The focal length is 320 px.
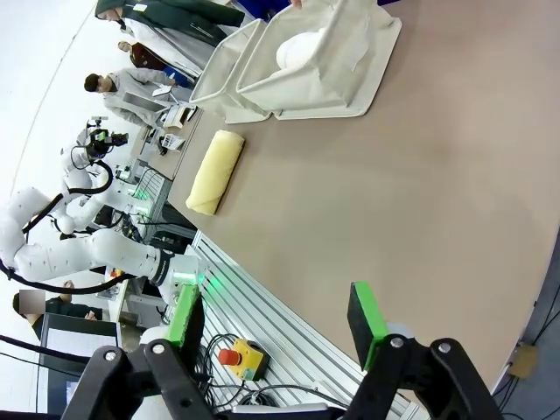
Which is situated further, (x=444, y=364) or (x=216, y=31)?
(x=216, y=31)

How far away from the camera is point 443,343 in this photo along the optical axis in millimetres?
94

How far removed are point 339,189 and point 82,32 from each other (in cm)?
580.3

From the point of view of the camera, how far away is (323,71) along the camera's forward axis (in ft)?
1.359

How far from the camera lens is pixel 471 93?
13.12 inches

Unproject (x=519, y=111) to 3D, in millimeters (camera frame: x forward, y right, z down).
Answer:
(276, 272, -120)

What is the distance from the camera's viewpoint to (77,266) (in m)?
0.830

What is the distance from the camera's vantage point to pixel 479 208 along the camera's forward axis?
295 mm

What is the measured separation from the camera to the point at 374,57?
0.462m

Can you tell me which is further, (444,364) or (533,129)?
(533,129)

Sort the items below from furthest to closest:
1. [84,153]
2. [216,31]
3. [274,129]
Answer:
[216,31], [84,153], [274,129]

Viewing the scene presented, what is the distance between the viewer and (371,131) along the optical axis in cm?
45.5

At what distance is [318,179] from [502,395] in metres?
1.012

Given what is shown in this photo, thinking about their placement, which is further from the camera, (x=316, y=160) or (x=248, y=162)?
(x=248, y=162)

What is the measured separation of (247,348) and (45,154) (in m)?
5.236

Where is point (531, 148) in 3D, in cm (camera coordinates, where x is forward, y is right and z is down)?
(25.8, 26.7, -7.3)

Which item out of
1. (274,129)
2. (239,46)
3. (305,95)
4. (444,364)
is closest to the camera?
(444,364)

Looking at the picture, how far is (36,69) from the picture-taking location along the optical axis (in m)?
3.649

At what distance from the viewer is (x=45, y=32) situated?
353.2 centimetres

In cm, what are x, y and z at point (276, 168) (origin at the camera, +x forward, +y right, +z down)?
(62.9, -0.9, -9.7)

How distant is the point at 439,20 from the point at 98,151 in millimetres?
1068

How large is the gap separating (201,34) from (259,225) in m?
1.602

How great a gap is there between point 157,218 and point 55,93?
13.233 feet
